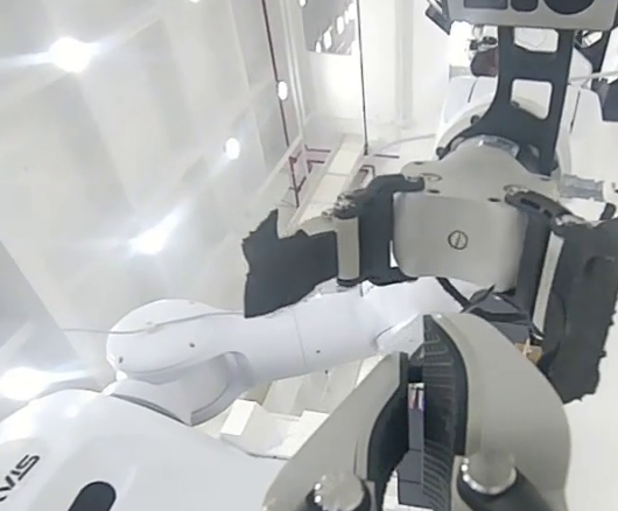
Input: Out of the spot at 97,224 and the spot at 280,91, which one is the farther away? Reply in plain English.
Output: The spot at 280,91, it's more distant.
Input: Is it the case that the spot at 528,92 lies farther from the camera than the spot at 29,82? Write 1 for yes and 0 for no.
Output: 0
Input: How far back from the lens is the spot at 33,308 (feet)? Reply in plain English.
Output: Depth: 16ft.
